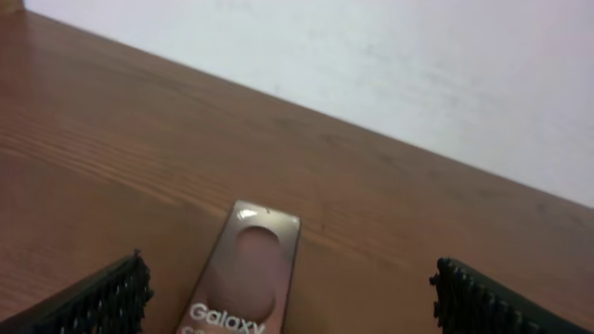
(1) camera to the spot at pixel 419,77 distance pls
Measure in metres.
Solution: Looks like 0.549 metres.
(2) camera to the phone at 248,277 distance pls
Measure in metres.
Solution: Looks like 0.261 metres.
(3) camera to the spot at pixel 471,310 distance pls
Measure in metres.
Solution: Looks like 0.080 metres.
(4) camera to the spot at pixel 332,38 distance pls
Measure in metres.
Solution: Looks like 0.523 metres.
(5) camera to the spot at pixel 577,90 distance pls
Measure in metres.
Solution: Looks like 0.544 metres.
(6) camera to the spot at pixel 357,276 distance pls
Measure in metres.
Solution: Looks like 0.311 metres.
